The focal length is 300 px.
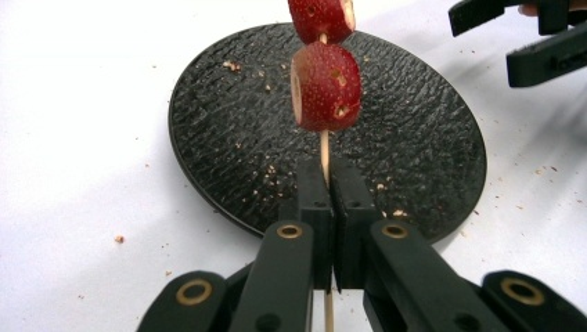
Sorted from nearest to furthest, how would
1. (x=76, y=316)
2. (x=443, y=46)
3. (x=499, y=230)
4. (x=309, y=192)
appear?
(x=309, y=192) → (x=76, y=316) → (x=499, y=230) → (x=443, y=46)

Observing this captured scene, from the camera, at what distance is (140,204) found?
0.551 ft

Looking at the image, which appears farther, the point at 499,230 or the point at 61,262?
the point at 499,230

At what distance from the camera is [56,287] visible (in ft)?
0.456

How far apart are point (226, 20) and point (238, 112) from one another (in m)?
0.140

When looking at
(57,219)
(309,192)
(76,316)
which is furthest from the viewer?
(57,219)

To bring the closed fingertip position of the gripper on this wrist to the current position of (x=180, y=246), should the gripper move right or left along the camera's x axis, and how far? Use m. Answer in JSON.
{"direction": "left", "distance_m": 0.069}

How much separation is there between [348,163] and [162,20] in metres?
0.262

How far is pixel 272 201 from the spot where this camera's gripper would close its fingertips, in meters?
0.054

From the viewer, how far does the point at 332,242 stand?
82 millimetres

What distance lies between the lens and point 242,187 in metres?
0.163

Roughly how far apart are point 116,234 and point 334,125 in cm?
13.1

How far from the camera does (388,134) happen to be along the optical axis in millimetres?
213

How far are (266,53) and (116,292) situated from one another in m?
0.191

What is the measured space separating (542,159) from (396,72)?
0.132 meters

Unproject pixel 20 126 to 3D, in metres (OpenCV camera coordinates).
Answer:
(-0.173, -0.025, 0.188)

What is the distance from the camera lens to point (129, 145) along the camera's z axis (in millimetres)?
190

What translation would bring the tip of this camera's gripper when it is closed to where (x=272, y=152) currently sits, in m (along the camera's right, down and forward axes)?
(-0.023, -0.016, 0.075)

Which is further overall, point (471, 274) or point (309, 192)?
point (471, 274)

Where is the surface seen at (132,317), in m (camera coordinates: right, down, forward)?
(-0.074, 0.069, 0.136)

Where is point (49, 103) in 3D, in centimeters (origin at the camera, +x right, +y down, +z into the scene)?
(-16.6, -4.3, 20.2)

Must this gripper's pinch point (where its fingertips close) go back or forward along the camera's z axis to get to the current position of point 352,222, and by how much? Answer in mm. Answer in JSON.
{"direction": "back", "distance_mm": 38}

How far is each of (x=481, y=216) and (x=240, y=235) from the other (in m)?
0.154

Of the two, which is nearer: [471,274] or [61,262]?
[61,262]

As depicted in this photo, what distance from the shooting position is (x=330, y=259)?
81mm

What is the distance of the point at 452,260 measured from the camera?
17.3cm

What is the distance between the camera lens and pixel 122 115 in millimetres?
204
